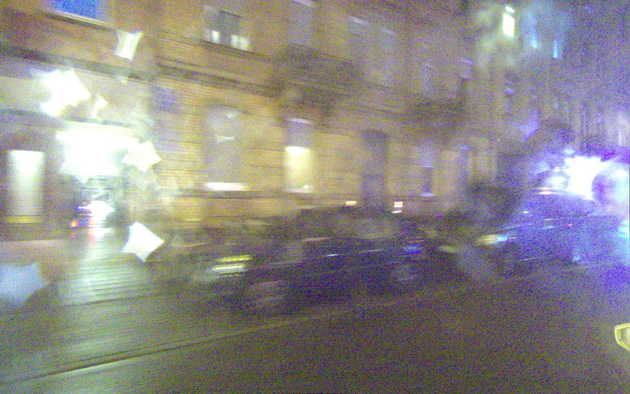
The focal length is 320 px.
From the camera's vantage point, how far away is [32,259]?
6.71 meters

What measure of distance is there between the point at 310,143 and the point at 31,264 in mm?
7204

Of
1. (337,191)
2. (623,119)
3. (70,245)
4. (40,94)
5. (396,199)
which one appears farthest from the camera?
(623,119)

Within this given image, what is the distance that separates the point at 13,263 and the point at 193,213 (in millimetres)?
3532

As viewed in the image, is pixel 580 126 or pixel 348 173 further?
pixel 580 126

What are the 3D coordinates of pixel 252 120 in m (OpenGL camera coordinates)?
(-1.78, 2.07, -8.83)

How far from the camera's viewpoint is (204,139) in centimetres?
821

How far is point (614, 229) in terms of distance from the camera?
1423cm

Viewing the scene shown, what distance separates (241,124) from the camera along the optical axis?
8910 mm

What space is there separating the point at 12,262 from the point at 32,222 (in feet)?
2.69

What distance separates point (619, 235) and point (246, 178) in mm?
16097

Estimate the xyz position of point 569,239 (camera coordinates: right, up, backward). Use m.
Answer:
(6.68, -1.03, -8.57)

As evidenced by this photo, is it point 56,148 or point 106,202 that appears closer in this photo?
point 56,148

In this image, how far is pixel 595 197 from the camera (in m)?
21.0

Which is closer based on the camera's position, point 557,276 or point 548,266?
point 557,276

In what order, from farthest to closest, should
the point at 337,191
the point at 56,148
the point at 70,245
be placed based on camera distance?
1. the point at 337,191
2. the point at 70,245
3. the point at 56,148

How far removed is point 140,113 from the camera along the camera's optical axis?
24.3 ft

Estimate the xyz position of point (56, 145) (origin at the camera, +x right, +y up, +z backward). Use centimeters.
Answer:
(-557, 110, -691)

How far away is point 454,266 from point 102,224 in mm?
17579

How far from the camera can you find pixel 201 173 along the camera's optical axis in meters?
8.19

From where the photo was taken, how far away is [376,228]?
5.37 metres

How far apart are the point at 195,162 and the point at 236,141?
50.8 inches

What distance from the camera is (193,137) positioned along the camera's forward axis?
8073mm
